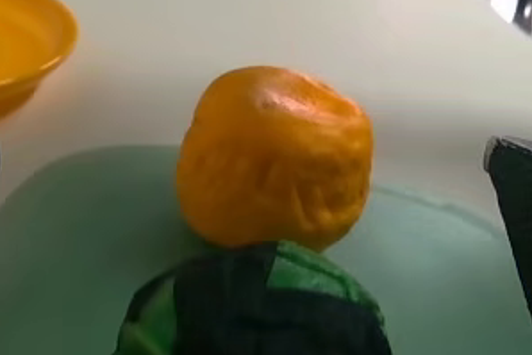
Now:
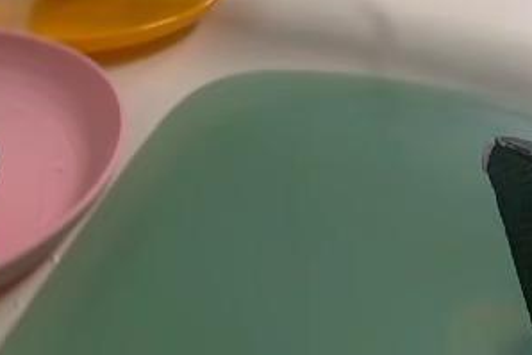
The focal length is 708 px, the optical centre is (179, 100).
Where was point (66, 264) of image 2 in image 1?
out of view
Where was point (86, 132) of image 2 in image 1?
out of view
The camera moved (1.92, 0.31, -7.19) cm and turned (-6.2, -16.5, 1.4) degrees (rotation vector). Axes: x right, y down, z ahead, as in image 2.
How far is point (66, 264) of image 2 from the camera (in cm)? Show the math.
Match in image 1: out of view, so can't triangulate
Depth ≈ 25.1 cm
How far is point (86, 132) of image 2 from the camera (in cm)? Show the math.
Match in image 1: out of view, so can't triangulate
Depth ≈ 31.1 cm
